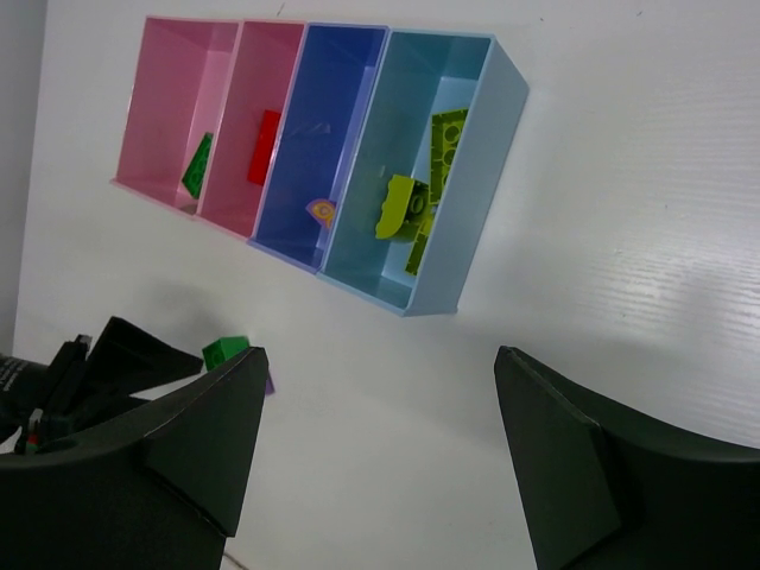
is the blue bin at (431, 71) left of the jaws
[A] No
[B] Yes

[A]

In which direction and by how much should the end effector translate sideways to align with the green lego at (220, 350)?
[A] left: 15.3 cm
[B] right: 15.3 cm

[A]

Say the depth of the green lego at (220, 350).
[A] 87.0 cm
[B] 30.9 cm
[C] 43.6 cm
[D] 61.6 cm

[C]

